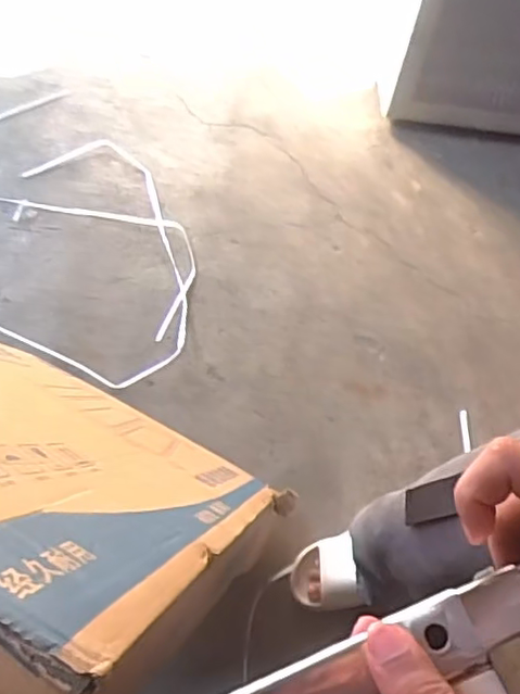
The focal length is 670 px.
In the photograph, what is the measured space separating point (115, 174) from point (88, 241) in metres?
0.23

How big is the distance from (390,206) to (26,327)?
912 mm

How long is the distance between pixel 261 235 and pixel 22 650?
1352 millimetres

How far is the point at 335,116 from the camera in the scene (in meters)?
1.78

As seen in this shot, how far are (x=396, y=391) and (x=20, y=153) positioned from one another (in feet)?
3.65

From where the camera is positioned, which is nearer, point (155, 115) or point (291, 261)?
point (291, 261)

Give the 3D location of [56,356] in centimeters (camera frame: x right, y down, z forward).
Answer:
(-41.9, 2.0, 138.1)

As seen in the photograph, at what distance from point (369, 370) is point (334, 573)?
458 millimetres

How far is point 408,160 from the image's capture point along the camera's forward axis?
1765 millimetres

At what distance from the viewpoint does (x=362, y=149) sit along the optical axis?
1779 mm

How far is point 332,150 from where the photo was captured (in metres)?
1.76

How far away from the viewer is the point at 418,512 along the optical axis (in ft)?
1.97

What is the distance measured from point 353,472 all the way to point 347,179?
0.78 metres

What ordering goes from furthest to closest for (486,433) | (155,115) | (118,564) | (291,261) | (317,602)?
(155,115)
(291,261)
(486,433)
(317,602)
(118,564)

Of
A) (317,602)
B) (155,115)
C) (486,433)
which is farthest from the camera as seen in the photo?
(155,115)

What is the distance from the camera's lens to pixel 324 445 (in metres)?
1.34

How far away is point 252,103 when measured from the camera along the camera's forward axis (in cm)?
173.4

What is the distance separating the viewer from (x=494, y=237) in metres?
1.67

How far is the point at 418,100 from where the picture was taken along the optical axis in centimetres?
174.7

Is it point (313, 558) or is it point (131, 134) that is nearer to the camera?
point (313, 558)

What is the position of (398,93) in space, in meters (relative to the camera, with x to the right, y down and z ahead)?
(0.350, -0.638, 1.725)

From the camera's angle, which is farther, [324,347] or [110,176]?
[110,176]

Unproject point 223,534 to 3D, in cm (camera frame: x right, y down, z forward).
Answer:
(-3.6, 18.5, 66.2)
